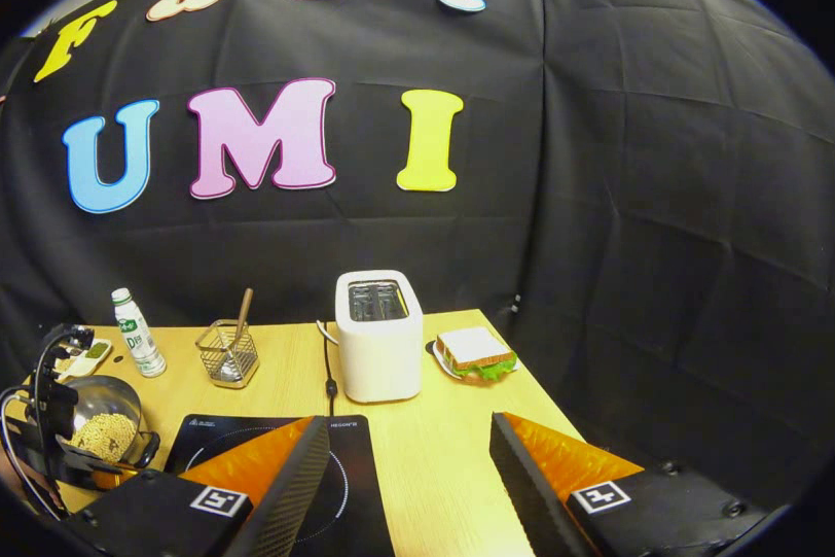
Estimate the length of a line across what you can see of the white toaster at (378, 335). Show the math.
Actual span ≈ 11.9 cm
Edges: (339, 338), (423, 332)
Span in pixels = √((423 - 339)² + (338 - 332)²) = 84 px
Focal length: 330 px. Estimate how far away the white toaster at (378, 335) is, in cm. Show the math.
Distance = focal length × actual span / span in pixels = 330 × 11.9 / 84 = 46.8 cm
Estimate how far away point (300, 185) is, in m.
0.760
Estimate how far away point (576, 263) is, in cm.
86.6
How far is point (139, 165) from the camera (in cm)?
60.6
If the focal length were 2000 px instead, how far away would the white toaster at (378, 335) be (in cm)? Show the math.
Distance = focal length × actual span / span in pixels = 2000 × 11.9 / 84 = 283.3 cm
